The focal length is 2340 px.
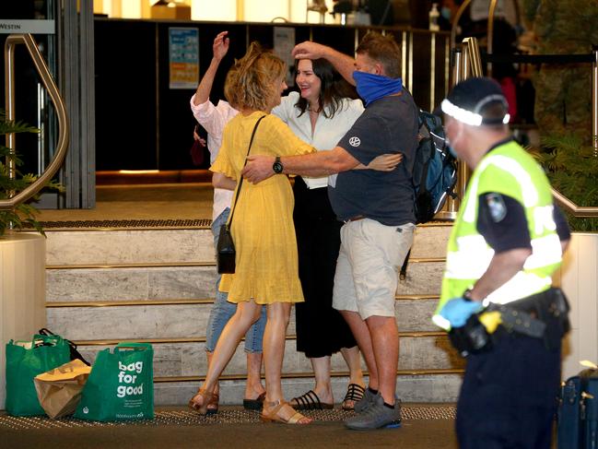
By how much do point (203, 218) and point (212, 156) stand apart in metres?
3.16

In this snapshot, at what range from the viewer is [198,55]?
969 inches

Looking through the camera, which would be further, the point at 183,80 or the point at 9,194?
the point at 183,80

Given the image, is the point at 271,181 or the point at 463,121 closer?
the point at 463,121

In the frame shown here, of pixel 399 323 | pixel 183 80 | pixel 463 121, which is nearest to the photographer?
pixel 463 121

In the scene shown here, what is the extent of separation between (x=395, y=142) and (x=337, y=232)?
3.91 feet

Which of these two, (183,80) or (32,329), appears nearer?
(32,329)

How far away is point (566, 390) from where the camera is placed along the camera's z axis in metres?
9.10

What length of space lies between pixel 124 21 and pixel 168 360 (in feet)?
35.8

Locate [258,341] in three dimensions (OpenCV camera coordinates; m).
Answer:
(-0.23, 0.65, 13.02)

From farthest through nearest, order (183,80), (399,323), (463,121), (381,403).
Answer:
(183,80)
(399,323)
(381,403)
(463,121)

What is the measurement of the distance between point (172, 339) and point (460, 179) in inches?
119

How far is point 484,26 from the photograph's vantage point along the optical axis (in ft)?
110

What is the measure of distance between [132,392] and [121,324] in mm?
1760

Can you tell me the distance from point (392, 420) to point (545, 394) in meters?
4.70

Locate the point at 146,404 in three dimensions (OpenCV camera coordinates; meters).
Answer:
(-0.81, 0.96, 12.49)

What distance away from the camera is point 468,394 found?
7.45 meters

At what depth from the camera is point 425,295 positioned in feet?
47.9

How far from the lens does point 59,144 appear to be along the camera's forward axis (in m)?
14.1

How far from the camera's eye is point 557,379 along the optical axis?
24.8 ft

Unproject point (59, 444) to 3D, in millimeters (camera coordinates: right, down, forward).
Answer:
(-1184, 1089, 11592)

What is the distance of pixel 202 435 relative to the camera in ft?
39.3

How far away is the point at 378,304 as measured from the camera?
466 inches
